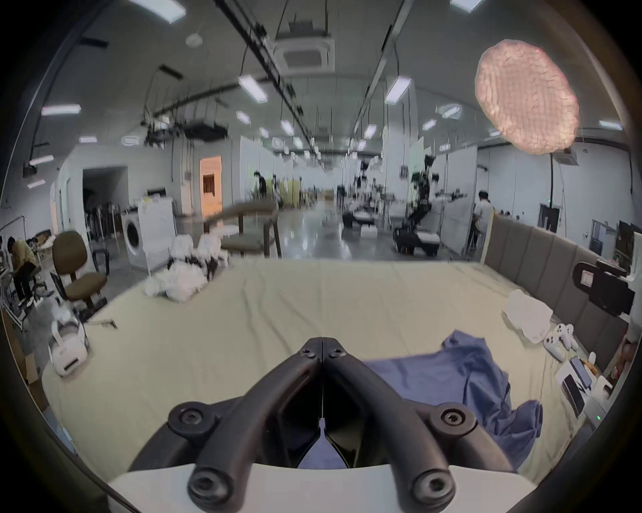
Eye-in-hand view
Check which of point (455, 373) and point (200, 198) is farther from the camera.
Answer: point (200, 198)
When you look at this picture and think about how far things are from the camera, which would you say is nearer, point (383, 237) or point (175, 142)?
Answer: point (383, 237)
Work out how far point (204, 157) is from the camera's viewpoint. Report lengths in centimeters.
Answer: about 568 cm
